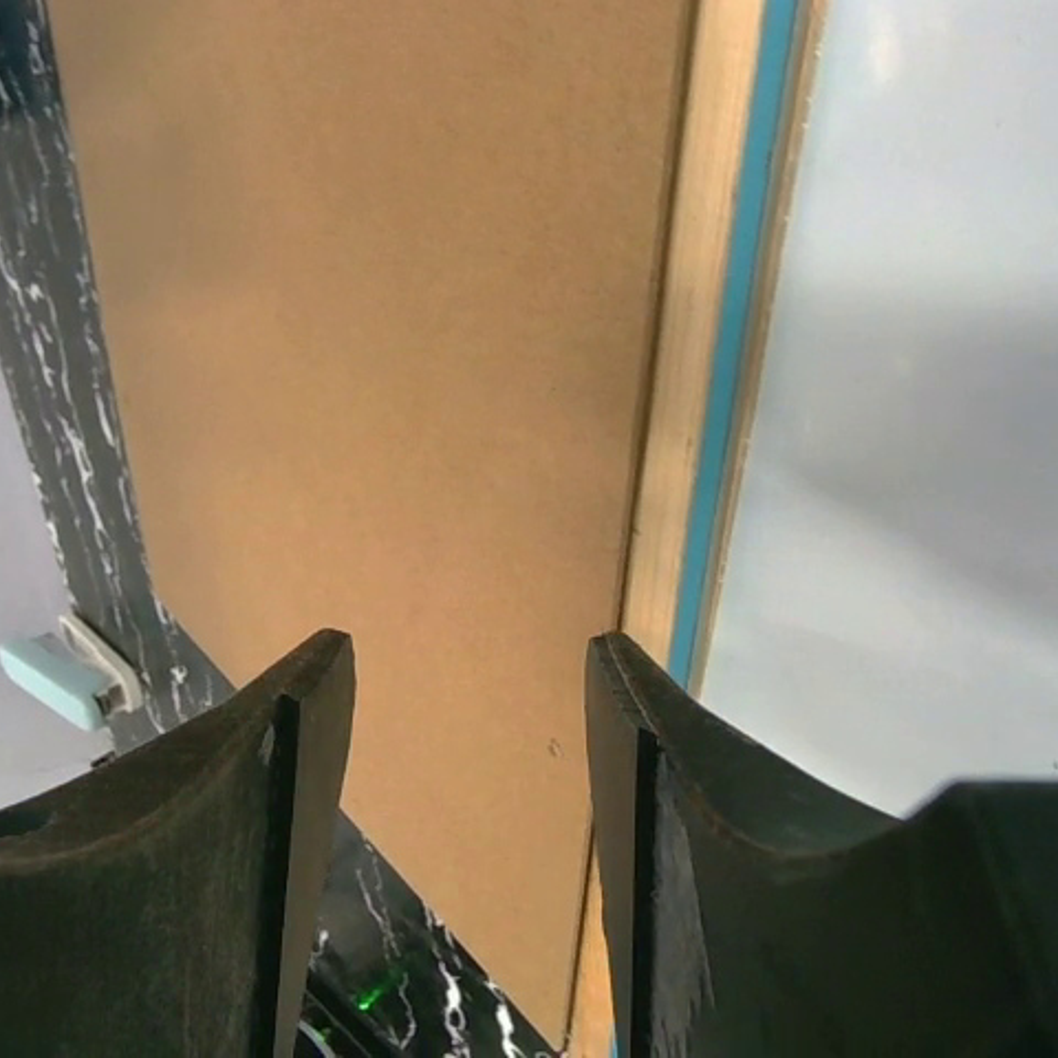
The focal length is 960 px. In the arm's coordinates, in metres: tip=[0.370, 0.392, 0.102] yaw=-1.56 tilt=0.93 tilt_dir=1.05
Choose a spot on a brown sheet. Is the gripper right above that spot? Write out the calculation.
Brown sheet: pixel (371, 170)
Going straight down, the gripper lands at: (733, 524)
Offset right in the picture ≈ -0.105 m
Offset up in the picture ≈ 0.060 m
Picture right, in the arm's axes = (cos(yaw), sin(yaw)) = (cos(-1.56), sin(-1.56)) = (0.011, -1.000)
Picture up, in the arm's axes = (-sin(yaw), cos(yaw)) = (1.000, 0.011)
Move = offset right · picture right + offset up · picture up = -0.105 · (0.011, -1.000) + 0.060 · (1.000, 0.011) = (0.059, 0.106) m
New position = tip + move = (0.370, 0.392) + (0.059, 0.106) = (0.429, 0.498) m
Length of the move = √(0.059² + 0.106²) = 0.121 m
Lined up (within 0.02 m)? 0.121 ≥ 0.02, so no
